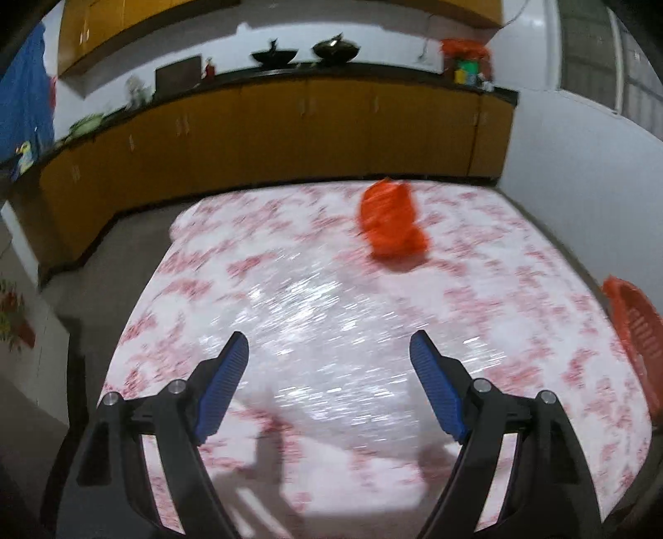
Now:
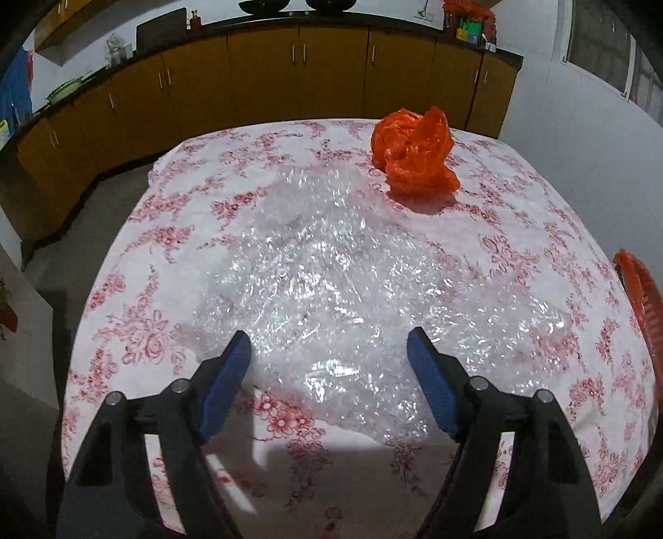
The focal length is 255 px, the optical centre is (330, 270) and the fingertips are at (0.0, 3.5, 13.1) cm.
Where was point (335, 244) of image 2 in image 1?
[319, 302]
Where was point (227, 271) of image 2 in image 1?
[238, 319]
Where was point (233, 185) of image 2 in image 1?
[244, 247]
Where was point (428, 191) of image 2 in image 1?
[401, 253]
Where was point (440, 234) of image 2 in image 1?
[405, 290]
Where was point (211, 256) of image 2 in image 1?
[226, 307]
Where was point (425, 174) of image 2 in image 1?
[397, 239]
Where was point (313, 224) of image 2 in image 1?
[304, 286]
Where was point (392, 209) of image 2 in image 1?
[368, 271]
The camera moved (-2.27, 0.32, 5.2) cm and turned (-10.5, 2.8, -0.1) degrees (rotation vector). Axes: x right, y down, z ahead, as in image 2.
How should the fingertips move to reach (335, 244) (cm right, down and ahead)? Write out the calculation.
In image 1: (319, 302)
Lens distortion: small
With the camera's turn undone = (319, 302) rotated by (10.5, -2.8, 0.1) degrees = (307, 255)
Shift in x = 307 - 335 = -28 px
Pixels from centre = 307 - 330 = -23 px
Depth = (focal length * move right - pixels from centre * move ahead) / shift = (255 * (-2.27) - (-23) * 5.2) / (-28) = (-578.85 - (-119.6)) / (-28) = -459.25 / (-28) = 16.4 cm
Right of the camera = (x - centre x) * depth / focal length = (335 - 330) * 16.4 / 255 = 0.3 cm
Down from the camera = (y - centre y) * depth / focal length = (244 - 270) * 16.4 / 255 = -1.7 cm
Offset = (right, down, depth) - fingertips = (0.3, -1.7, 16.4) - (0.0, 3.5, 13.1) = (0.3, -5.2, 3.3) cm
Between the fingers? no
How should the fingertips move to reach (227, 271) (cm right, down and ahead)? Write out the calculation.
In image 1: (238, 319)
Lens distortion: small
With the camera's turn undone = (238, 319) rotated by (10.5, -2.8, 0.1) degrees = (225, 272)
Shift in x = 225 - 227 = -2 px, too small to triangulate
Estimated depth: about 15.2 cm
Right of the camera: about -6.5 cm
Down from the camera: about 0.0 cm
Offset = (right, down, depth) - fingertips = (-6.5, 0.0, 15.2) - (0.0, 3.5, 13.1) = (-6.5, -3.5, 2.1) cm
Between the fingers? no
